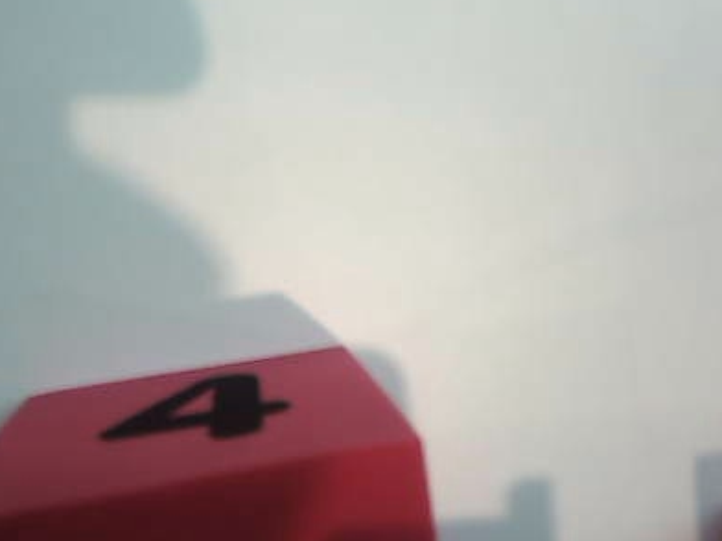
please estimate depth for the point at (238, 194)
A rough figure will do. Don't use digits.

Thirteen centimetres.

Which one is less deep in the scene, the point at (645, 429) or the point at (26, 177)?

The point at (26, 177).

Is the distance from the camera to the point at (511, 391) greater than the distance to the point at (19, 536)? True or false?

True.

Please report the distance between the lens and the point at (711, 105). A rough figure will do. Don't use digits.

Fourteen centimetres.

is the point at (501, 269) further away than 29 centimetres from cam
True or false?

False.

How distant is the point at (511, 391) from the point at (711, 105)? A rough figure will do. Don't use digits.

Six centimetres.

